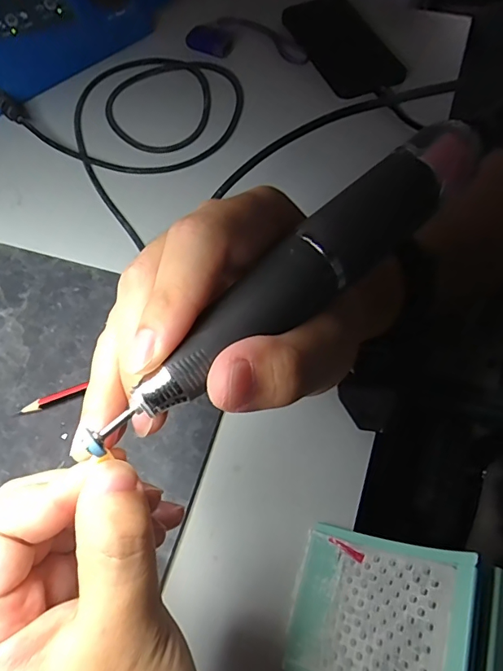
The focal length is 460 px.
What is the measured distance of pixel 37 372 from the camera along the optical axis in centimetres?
30.2

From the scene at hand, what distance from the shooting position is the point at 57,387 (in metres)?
0.297

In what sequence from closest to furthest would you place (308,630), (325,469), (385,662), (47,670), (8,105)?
1. (47,670)
2. (385,662)
3. (308,630)
4. (325,469)
5. (8,105)

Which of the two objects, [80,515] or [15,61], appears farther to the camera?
[15,61]

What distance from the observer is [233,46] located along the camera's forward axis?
0.496 meters

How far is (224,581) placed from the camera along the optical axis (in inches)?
9.90

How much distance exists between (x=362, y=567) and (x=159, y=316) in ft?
0.613

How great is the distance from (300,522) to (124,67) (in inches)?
18.16

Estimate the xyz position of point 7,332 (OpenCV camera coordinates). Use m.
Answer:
(-0.179, -0.002, 0.315)

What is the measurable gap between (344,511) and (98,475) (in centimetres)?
17.7

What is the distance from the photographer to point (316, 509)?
0.888 ft

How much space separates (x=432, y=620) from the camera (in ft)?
0.677

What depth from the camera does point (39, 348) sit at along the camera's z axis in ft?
1.022

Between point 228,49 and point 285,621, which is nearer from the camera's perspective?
point 285,621

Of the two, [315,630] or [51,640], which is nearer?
[51,640]

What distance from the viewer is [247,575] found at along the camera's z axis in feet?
0.837

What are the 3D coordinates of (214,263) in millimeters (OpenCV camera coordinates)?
(-12, -21, 137)

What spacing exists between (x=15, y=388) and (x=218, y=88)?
1.137 ft

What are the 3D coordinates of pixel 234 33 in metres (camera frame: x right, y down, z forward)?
(-0.023, -0.324, 0.510)

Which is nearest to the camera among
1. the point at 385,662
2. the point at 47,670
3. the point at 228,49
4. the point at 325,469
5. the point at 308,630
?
the point at 47,670

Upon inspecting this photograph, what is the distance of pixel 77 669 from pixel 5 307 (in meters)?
0.277

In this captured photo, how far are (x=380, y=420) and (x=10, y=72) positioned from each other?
18.01 inches

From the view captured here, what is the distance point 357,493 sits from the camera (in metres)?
0.268
